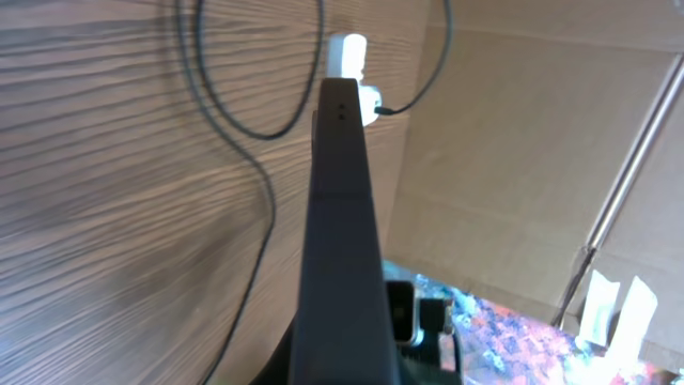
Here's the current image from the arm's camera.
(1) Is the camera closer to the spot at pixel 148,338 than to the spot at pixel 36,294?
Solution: No.
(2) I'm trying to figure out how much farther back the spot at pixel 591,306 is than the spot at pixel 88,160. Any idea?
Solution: About 0.53m.
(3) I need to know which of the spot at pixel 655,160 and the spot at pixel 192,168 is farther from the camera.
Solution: The spot at pixel 655,160.
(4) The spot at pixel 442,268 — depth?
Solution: About 0.88m.
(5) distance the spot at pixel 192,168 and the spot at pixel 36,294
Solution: About 0.13m.
